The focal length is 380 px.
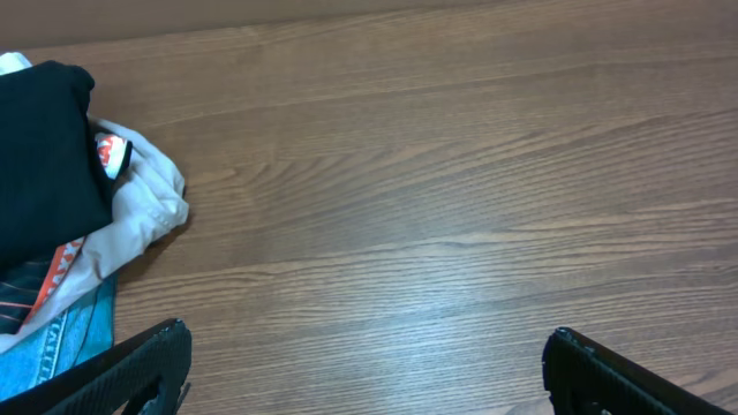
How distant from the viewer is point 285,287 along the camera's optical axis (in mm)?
369

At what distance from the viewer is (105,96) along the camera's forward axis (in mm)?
490

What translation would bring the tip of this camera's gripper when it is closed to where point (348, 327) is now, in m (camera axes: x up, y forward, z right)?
(-0.078, 0.256, -0.019)

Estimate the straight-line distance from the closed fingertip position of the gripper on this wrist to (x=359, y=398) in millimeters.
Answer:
264

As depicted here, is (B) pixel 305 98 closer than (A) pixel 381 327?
No

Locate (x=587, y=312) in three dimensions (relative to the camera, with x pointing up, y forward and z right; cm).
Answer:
(-10.0, 35.7, 20.9)

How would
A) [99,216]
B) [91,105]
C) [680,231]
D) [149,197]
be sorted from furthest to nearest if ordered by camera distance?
[91,105] → [680,231] → [149,197] → [99,216]

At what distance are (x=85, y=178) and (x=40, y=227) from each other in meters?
0.04

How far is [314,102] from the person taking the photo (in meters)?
0.48

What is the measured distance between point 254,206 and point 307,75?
0.20 metres

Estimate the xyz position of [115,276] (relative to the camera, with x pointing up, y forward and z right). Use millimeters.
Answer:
(-68, 374, -256)

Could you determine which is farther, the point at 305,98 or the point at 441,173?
the point at 305,98

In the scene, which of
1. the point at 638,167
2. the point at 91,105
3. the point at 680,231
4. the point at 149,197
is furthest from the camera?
the point at 91,105

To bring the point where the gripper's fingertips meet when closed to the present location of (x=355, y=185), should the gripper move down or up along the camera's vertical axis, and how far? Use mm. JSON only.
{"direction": "up", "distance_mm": 60}

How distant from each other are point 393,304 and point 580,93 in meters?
0.37

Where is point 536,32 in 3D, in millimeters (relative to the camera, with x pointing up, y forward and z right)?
(256, 541, 243)

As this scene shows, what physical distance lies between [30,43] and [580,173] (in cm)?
76.0

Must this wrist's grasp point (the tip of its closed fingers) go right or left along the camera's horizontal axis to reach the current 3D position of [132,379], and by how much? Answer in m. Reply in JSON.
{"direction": "left", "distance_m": 0.046}

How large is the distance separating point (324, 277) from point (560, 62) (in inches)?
17.05

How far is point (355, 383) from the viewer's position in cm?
33.0

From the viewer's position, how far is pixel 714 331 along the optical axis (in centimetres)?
34.8

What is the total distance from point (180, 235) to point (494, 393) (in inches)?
13.54

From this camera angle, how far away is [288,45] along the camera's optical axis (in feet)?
1.74

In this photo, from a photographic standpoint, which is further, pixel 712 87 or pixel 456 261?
pixel 712 87

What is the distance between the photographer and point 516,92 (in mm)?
488

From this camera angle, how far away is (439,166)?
1.426 ft

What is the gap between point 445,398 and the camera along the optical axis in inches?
12.76
